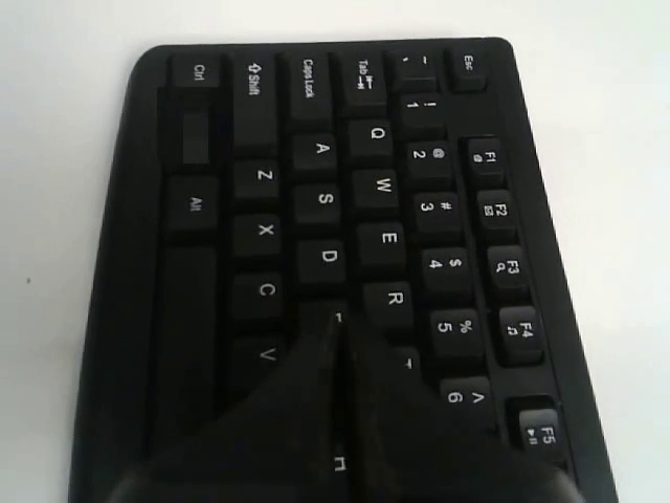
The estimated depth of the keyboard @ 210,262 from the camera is 15 cm.
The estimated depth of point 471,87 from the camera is 18 cm.
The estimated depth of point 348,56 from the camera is 18 cm.
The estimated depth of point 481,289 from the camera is 16 cm.
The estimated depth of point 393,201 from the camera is 16 cm.
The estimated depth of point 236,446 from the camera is 6 cm.
